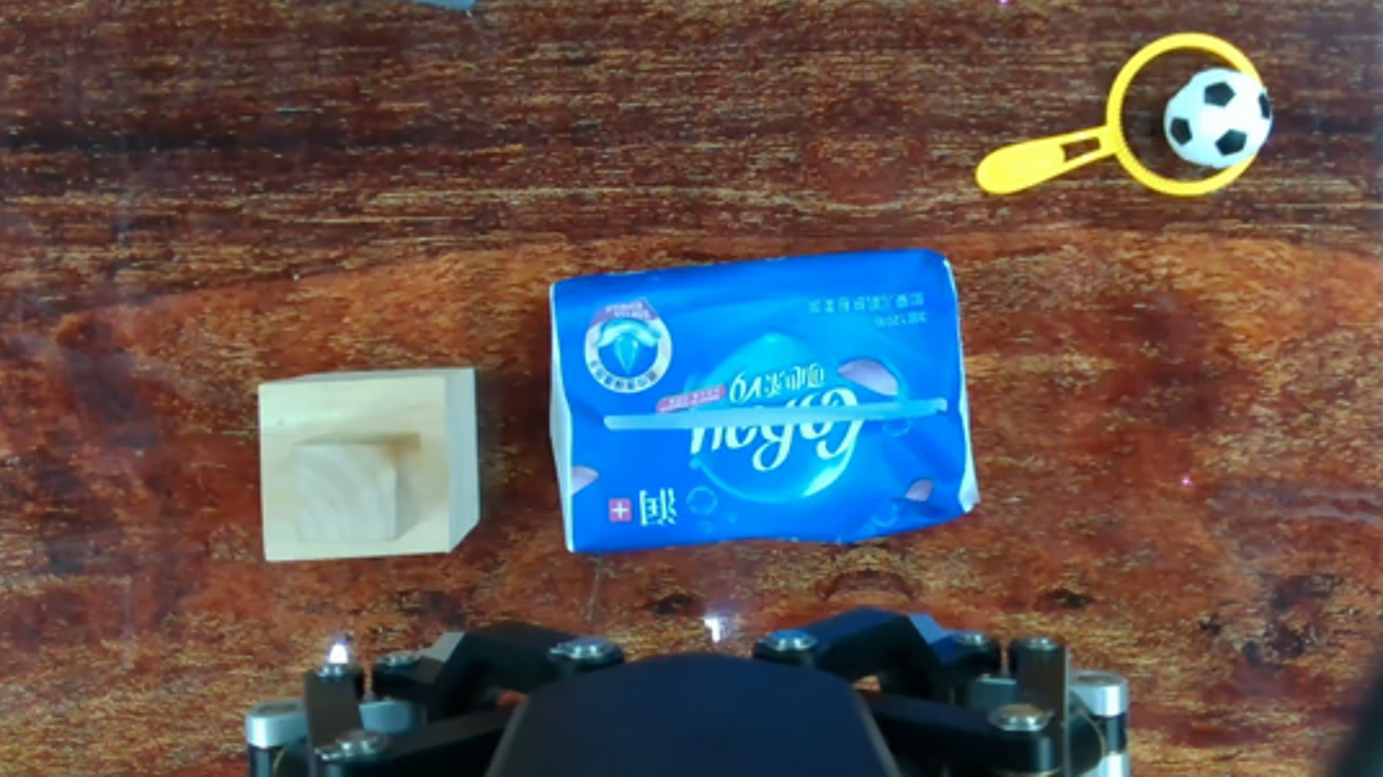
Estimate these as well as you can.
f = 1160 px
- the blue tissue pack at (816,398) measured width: 0.095 meters
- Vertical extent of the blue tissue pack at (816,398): 0.055 meters
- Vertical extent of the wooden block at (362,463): 0.092 meters
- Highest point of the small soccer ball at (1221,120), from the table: 0.035 meters
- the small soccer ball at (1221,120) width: 0.034 meters
